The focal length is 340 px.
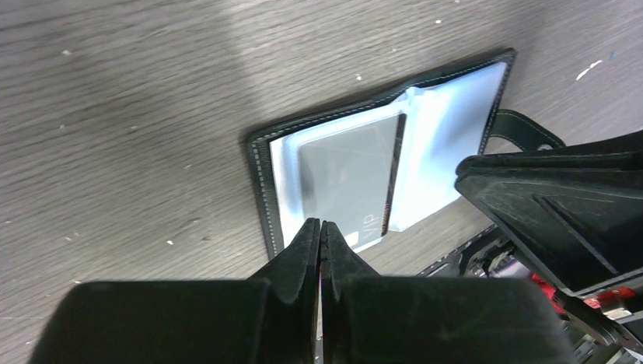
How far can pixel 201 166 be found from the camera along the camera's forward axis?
0.413 ft

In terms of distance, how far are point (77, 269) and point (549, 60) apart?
278mm

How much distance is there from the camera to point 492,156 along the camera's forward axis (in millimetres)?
174

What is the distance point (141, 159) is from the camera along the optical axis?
0.367ft

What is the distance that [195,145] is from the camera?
4.71 inches

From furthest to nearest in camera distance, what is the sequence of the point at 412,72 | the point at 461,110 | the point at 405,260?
the point at 405,260 > the point at 461,110 > the point at 412,72

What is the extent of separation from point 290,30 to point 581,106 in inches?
11.50

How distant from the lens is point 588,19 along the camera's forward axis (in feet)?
0.695

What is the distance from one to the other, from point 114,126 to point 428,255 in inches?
10.43

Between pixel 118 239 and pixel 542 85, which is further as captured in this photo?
pixel 542 85

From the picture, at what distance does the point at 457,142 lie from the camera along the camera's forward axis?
0.641 ft

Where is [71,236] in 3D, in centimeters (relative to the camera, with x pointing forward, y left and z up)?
(11.4, 8.6, -1.9)

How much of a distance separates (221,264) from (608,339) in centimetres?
34.4

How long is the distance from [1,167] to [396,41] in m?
0.140

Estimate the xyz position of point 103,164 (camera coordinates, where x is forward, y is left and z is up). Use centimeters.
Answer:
(10.6, 6.9, 0.6)

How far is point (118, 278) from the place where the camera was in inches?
5.29

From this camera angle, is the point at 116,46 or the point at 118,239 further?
the point at 118,239

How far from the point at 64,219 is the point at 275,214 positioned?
7.9 cm

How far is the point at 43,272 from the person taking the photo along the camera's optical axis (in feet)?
0.381

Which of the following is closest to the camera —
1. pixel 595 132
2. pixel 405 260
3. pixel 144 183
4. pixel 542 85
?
pixel 144 183

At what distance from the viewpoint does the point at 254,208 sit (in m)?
0.152

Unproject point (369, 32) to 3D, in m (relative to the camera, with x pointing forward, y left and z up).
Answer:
(0.131, -0.019, 0.058)

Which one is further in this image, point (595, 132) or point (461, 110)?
point (595, 132)
